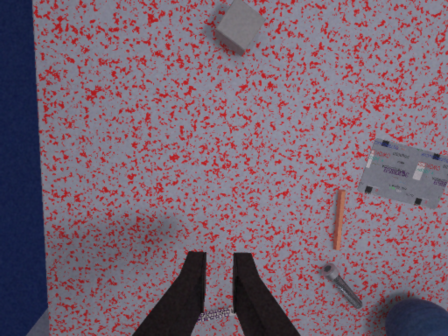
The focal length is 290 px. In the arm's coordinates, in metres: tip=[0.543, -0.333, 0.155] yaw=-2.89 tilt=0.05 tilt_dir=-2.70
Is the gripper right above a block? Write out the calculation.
Block: at (239, 26)
Where the gripper would land: (215, 205)
Error right in the picture ~ 0.015 m
Error up in the picture ~ 0.154 m
Picture right, in the arm's axes = (cos(yaw), sin(yaw)) = (cos(-2.89), sin(-2.89)) = (-0.969, -0.249)
Picture up, in the arm's axes = (-sin(yaw), cos(yaw)) = (0.249, -0.969)
Move = error right * picture right + error up * picture up = 0.015 * (-0.969, -0.249) + 0.154 * (0.249, -0.969) = (0.024, -0.153) m
Goal = tip + move = (0.543, -0.333) + (0.024, -0.153) = (0.567, -0.486) m
Length of the move = sqrt(0.024**2 + (-0.153)**2) = 0.155 m
Lined up (within 0.02 m)? 0.155 >= 0.02, so no
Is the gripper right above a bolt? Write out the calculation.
Bolt: at (340, 284)
Where the gripper would land: (215, 205)
Error right in the picture ~ 0.127 m
Error up in the picture ~ -0.078 m
Picture right, in the arm's axes = (cos(yaw), sin(yaw)) = (cos(-2.89), sin(-2.89)) = (-0.969, -0.249)
Picture up, in the arm's axes = (-sin(yaw), cos(yaw)) = (0.249, -0.969)
Move = error right * picture right + error up * picture up = 0.127 * (-0.969, -0.249) + (-0.078) * (0.249, -0.969) = (-0.142, 0.044) m
Goal = tip + move = (0.543, -0.333) + (-0.142, 0.044) = (0.401, -0.289) m
Length of the move = sqrt((-0.142)**2 + 0.044**2) = 0.149 m
Lined up (within 0.02 m)? 0.149 >= 0.02, so no
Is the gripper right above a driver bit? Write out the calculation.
Driver bit: at (339, 219)
Where the gripper would land: (215, 205)
Error right in the picture ~ 0.120 m
Error up in the picture ~ -0.010 m
Picture right, in the arm's axes = (cos(yaw), sin(yaw)) = (cos(-2.89), sin(-2.89)) = (-0.969, -0.249)
Picture up, in the arm's axes = (-sin(yaw), cos(yaw)) = (0.249, -0.969)
Move = error right * picture right + error up * picture up = 0.120 * (-0.969, -0.249) + (-0.010) * (0.249, -0.969) = (-0.119, -0.020) m
Goal = tip + move = (0.543, -0.333) + (-0.119, -0.020) = (0.424, -0.353) m
Length of the move = sqrt((-0.119)**2 + (-0.020)**2) = 0.121 m
Lined up (within 0.02 m)? 0.121 >= 0.02, so no
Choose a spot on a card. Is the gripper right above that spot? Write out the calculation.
Card: at (404, 174)
Where the gripper would land: (215, 205)
Error right in the picture ~ 0.183 m
Error up in the picture ~ 0.034 m
Picture right, in the arm's axes = (cos(yaw), sin(yaw)) = (cos(-2.89), sin(-2.89)) = (-0.969, -0.249)
Picture up, in the arm's axes = (-sin(yaw), cos(yaw)) = (0.249, -0.969)
Move = error right * picture right + error up * picture up = 0.183 * (-0.969, -0.249) + 0.034 * (0.249, -0.969) = (-0.169, -0.079) m
Goal = tip + move = (0.543, -0.333) + (-0.169, -0.079) = (0.374, -0.412) m
Length of the move = sqrt((-0.169)**2 + (-0.079)**2) = 0.187 m
Lined up (within 0.02 m)? 0.187 >= 0.02, so no
